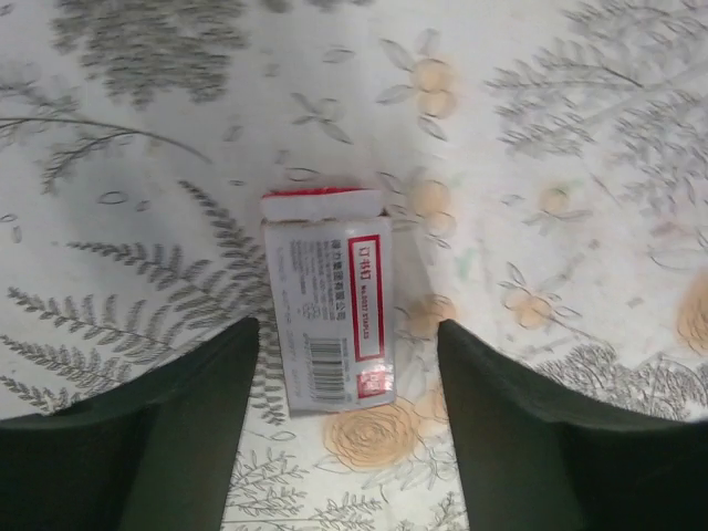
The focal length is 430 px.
The camera depth at the point at (425, 398) is 17.1 centimeters.
Relative to the camera, the point at (471, 79) sits at a depth of 12.7 centimeters.
The point at (131, 285) lies at roughly 14.5 centimeters from the camera.
The Euclidean distance from the point at (131, 285) to the point at (425, 398) measures 11.6 centimeters.
Comparing the point at (180, 383) with the point at (532, 186), the object at greater depth is the point at (532, 186).
The camera sees the point at (198, 401) at a depth of 9.2 centimeters.
The distance from the point at (198, 401) to the point at (122, 468) is 3.0 centimeters.
The range from the camera to the point at (122, 468) is 6.2 centimeters.
